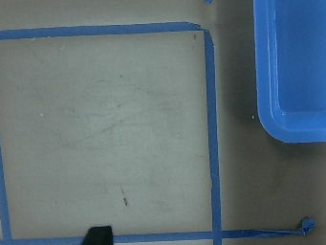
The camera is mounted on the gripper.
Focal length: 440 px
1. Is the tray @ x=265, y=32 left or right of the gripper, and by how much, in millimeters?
right by 36
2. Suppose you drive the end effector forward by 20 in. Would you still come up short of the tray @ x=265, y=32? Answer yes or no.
No
